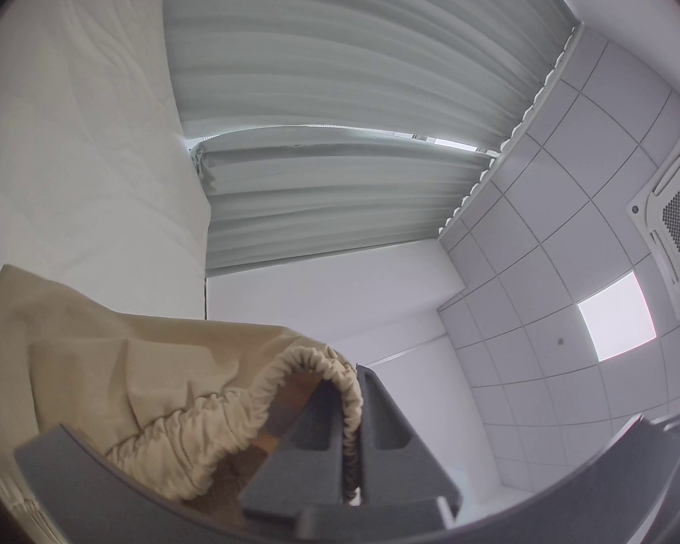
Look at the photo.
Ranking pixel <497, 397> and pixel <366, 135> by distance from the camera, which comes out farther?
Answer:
pixel <497, 397>
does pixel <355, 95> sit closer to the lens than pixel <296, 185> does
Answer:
yes
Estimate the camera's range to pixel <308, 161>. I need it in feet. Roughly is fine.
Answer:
roughly 4 feet
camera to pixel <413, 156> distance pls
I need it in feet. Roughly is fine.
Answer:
roughly 5 feet
